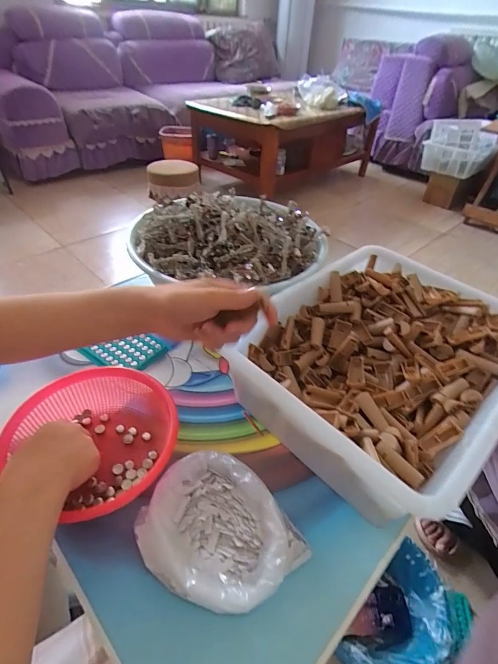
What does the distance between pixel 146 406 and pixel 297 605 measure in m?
0.272

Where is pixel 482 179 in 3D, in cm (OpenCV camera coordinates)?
(134.5, -88.0, 205.0)

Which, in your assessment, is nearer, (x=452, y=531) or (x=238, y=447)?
(x=238, y=447)

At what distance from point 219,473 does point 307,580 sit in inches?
5.10

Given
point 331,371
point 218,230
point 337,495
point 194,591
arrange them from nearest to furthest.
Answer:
point 194,591, point 337,495, point 331,371, point 218,230

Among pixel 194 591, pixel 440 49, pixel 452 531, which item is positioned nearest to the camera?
pixel 194 591

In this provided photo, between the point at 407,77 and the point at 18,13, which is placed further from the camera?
the point at 407,77

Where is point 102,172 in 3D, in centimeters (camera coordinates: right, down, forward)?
(-88.0, -95.9, 214.1)

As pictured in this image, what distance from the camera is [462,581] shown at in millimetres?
764

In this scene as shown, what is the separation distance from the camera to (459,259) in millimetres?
1835

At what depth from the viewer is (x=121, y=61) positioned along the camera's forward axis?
2205mm

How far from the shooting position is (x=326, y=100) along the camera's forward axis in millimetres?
1962

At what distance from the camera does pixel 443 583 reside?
27.32 inches

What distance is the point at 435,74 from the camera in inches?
84.99

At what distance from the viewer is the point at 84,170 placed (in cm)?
211.8

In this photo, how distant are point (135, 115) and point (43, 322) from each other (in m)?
2.236

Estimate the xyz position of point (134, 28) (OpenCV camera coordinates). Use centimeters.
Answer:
(-63.6, -168.4, 197.7)

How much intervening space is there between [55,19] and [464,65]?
2.283 meters

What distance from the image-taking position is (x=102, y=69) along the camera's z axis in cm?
210.9

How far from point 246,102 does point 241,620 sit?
2249 mm

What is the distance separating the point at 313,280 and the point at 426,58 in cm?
245.4

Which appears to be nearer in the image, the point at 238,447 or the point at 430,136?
the point at 238,447

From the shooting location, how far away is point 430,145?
2.156 metres
